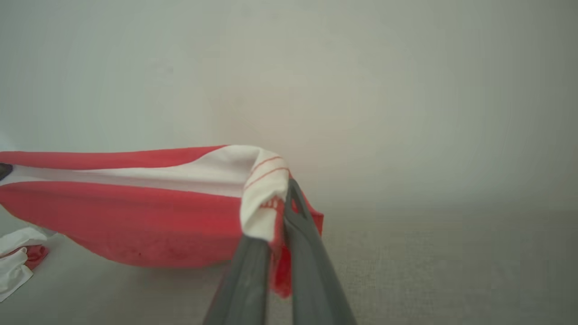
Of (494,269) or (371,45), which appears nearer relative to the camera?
(494,269)

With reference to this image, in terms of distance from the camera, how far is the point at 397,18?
0.975 feet

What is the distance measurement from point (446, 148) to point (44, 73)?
944 mm

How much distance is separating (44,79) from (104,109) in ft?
0.648

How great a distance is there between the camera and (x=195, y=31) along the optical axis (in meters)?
0.389

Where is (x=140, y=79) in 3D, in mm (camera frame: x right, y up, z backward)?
(-328, 219, -477)

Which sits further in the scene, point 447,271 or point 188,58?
point 188,58

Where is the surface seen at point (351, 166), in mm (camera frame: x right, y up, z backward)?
(116, 25, -422)

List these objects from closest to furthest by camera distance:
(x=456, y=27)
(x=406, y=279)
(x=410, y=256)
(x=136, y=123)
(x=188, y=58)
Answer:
1. (x=406, y=279)
2. (x=410, y=256)
3. (x=456, y=27)
4. (x=188, y=58)
5. (x=136, y=123)

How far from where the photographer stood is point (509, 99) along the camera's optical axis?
29.8cm

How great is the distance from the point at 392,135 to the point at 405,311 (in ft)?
0.888

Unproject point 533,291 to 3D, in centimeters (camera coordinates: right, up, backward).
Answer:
(21.3, -9.8, -18.1)

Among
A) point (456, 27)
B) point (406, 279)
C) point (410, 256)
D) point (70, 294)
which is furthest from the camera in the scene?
point (70, 294)

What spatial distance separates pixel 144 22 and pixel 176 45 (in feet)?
0.257

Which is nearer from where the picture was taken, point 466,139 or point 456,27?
point 456,27

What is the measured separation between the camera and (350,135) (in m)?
0.395

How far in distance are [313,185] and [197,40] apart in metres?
0.350

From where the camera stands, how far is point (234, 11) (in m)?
0.355

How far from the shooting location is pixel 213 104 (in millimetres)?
451

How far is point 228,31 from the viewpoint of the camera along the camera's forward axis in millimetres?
373

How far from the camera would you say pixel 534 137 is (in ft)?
1.011

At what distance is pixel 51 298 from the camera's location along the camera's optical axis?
1.041 feet

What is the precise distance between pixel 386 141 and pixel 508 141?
0.172m
